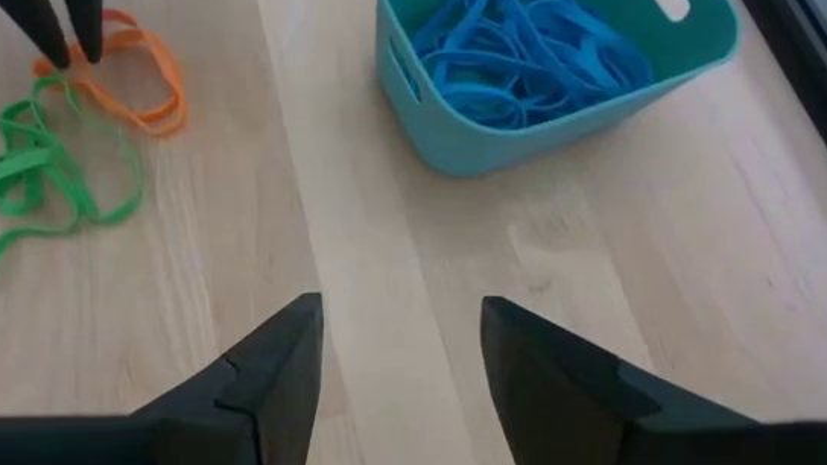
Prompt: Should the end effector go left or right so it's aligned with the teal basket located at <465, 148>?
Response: Right.

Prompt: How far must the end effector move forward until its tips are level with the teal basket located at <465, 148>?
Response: 105 mm.

